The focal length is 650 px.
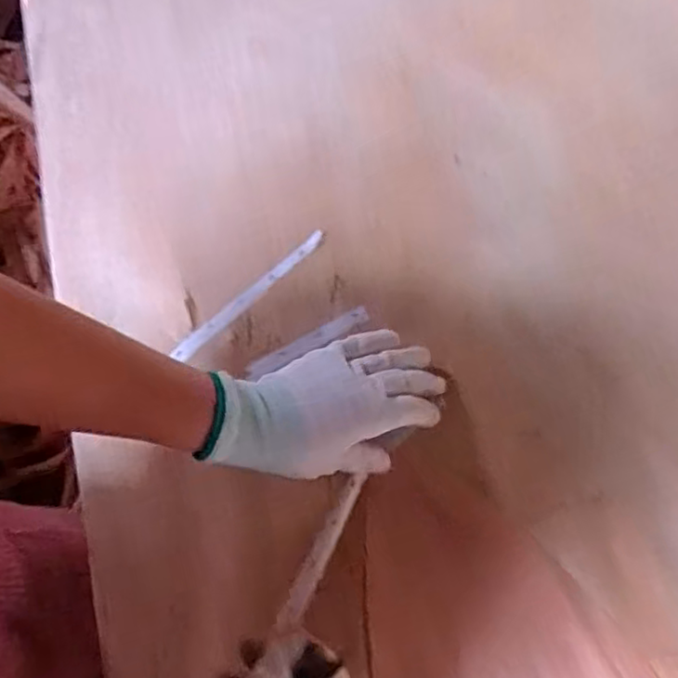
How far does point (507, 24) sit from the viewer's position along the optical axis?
619mm

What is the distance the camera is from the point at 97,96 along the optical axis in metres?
0.623

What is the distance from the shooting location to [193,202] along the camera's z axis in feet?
1.955

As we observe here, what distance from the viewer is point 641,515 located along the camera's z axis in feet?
1.608

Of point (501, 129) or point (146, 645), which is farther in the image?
point (501, 129)

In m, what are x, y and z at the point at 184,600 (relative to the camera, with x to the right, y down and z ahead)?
(-0.121, 0.205, 0.510)

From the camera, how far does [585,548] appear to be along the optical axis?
48.4 centimetres

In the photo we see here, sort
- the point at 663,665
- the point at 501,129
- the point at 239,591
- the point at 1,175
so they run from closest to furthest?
1. the point at 663,665
2. the point at 239,591
3. the point at 501,129
4. the point at 1,175

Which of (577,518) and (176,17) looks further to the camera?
(176,17)

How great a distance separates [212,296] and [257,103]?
0.207 meters

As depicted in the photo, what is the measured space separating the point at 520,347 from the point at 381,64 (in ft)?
0.994

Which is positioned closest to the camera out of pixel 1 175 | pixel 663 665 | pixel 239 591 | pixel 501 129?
pixel 663 665

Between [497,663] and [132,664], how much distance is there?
270 millimetres

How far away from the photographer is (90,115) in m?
0.622

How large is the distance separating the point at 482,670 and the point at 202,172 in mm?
474

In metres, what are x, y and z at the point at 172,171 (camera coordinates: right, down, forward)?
(-0.155, -0.156, 0.606)

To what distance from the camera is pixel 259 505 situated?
52.6 centimetres

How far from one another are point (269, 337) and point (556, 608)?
11.66 inches

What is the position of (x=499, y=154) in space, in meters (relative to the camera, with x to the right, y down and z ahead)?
(0.145, -0.167, 0.587)

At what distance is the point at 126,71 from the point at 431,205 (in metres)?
0.323

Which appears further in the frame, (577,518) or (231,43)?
(231,43)

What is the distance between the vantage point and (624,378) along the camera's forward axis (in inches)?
20.80

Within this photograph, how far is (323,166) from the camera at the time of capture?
0.593 metres
